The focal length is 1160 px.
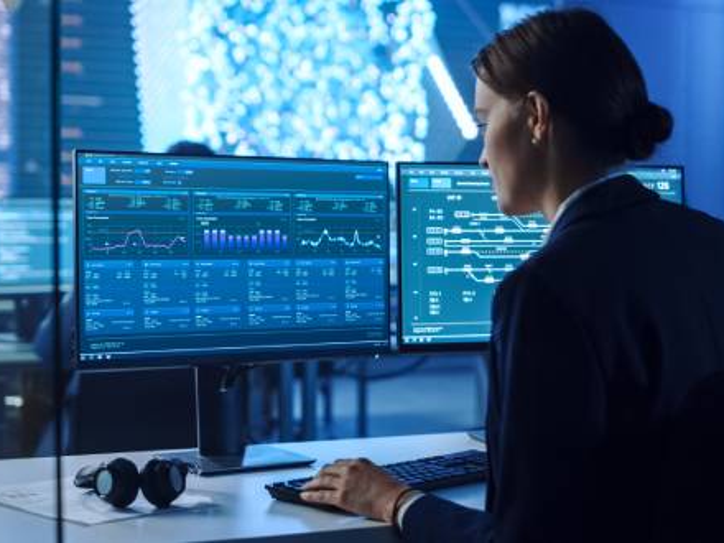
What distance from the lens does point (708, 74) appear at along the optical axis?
550cm

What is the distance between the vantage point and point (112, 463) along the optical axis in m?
1.61

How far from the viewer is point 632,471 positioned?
122 centimetres

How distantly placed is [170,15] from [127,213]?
456 cm

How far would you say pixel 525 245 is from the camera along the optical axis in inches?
83.9

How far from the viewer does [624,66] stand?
1368 mm

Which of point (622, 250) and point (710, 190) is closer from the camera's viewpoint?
point (622, 250)

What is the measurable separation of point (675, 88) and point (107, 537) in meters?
4.51

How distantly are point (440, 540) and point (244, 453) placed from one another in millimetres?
637

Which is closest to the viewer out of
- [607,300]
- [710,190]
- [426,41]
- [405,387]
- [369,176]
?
[607,300]

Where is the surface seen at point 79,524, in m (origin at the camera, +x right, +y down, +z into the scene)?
(-0.36, 0.33, 1.50)

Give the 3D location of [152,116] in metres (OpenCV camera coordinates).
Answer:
(-1.11, -0.82, 6.15)

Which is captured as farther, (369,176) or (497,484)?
(369,176)

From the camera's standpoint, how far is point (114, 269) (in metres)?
1.79

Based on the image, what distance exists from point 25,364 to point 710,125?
11.2ft

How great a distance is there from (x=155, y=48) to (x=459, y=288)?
14.5 ft

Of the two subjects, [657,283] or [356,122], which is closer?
[657,283]

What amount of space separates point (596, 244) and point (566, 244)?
32 millimetres

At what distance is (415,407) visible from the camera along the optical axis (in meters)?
7.46

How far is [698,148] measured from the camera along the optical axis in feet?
18.1

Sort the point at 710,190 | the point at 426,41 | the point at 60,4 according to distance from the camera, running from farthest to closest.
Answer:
the point at 426,41 > the point at 710,190 > the point at 60,4

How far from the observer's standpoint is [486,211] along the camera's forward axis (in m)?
2.09

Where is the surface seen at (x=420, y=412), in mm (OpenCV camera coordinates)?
(364, 877, 7241)
